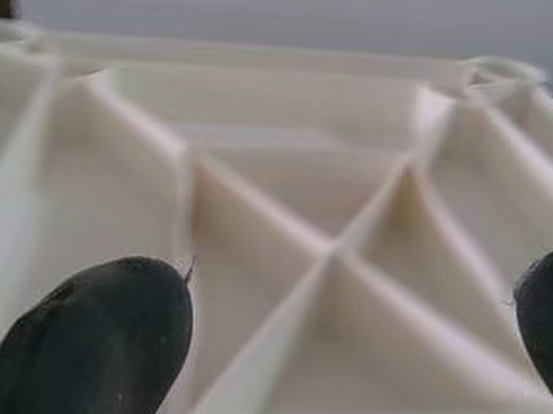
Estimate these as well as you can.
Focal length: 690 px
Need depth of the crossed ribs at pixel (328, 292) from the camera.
9.6 in
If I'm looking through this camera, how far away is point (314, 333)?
9.0 in
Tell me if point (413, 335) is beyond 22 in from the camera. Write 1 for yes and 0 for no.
0
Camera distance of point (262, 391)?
7.9 in
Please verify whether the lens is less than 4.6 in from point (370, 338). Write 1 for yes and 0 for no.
0
